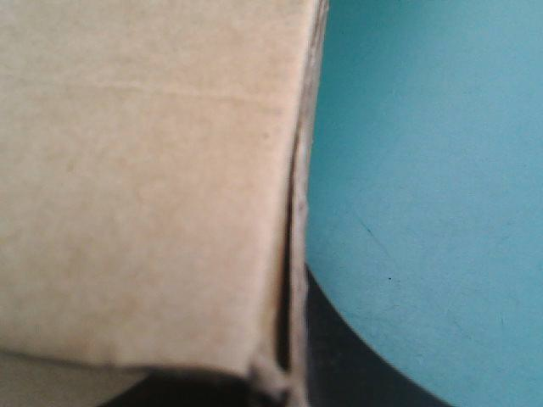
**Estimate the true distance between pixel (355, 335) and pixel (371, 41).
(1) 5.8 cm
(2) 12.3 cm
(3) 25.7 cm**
(3)

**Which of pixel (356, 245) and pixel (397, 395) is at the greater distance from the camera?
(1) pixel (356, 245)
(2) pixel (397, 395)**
(1)

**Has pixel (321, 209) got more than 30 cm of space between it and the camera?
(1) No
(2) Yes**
(1)

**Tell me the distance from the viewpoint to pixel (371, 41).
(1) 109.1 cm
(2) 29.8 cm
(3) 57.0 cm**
(2)

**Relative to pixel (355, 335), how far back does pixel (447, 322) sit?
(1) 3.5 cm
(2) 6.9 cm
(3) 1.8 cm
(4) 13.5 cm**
(4)

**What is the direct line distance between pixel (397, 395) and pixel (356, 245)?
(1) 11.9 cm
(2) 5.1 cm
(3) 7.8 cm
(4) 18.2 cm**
(4)

